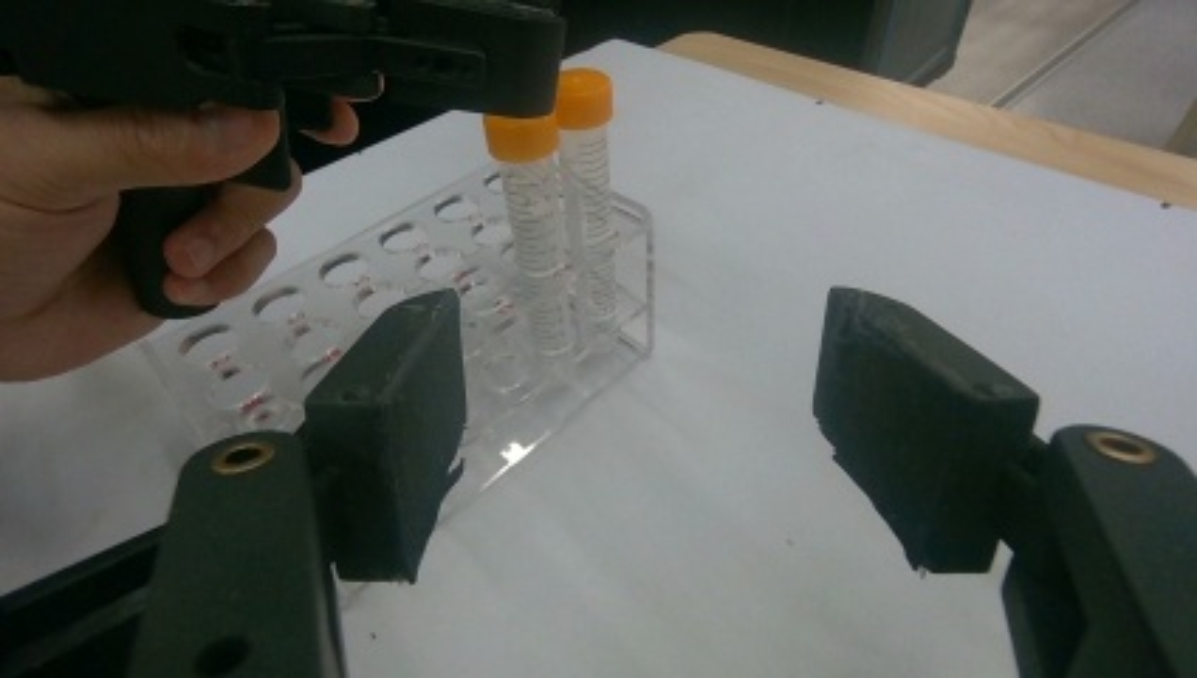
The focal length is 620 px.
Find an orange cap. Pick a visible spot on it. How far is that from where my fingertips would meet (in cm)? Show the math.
Where the fingertips would meet: at (646, 386), depth ≈ 11.2 cm
Orange cap: at (582, 86), depth ≈ 18.1 cm
Forward = object depth - fingertip depth = 18.1 - 11.2 = 6.9 cm
Right of the fingertips ≈ -1.3 cm
Down from the fingertips ≈ -8.4 cm
Straight-line distance = sqrt(forward^2 + right^2 + down^2) = sqrt(6.9^2 + (-1.3)^2 + (-8.4)^2) = 10.9 cm
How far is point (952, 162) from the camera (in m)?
0.35
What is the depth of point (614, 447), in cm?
23.3
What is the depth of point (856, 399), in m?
0.09
